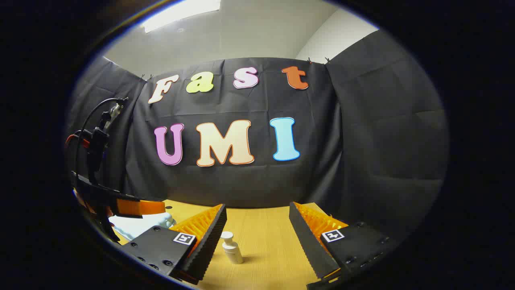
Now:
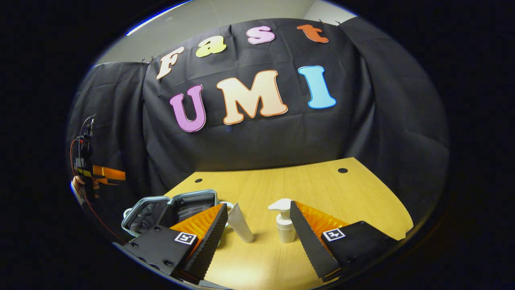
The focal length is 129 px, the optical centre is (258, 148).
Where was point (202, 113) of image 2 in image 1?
[180, 151]
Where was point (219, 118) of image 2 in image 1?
[194, 158]
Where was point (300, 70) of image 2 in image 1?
[271, 121]
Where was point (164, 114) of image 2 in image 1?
[147, 140]
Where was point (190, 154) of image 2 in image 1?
[164, 183]
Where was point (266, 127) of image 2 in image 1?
[232, 173]
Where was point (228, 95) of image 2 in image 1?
[204, 139]
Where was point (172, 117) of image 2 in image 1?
[153, 145]
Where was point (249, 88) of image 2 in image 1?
[223, 136]
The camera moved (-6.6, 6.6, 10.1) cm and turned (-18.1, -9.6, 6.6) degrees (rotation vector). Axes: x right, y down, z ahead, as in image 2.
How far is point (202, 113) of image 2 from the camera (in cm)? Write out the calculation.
Same point in image 1: (180, 151)
Lens distortion: too large to triangulate
Depth by eye: about 73.2 cm
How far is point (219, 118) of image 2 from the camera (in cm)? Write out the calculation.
Same point in image 1: (194, 158)
Lens distortion: too large to triangulate
Depth by eye: about 73.7 cm
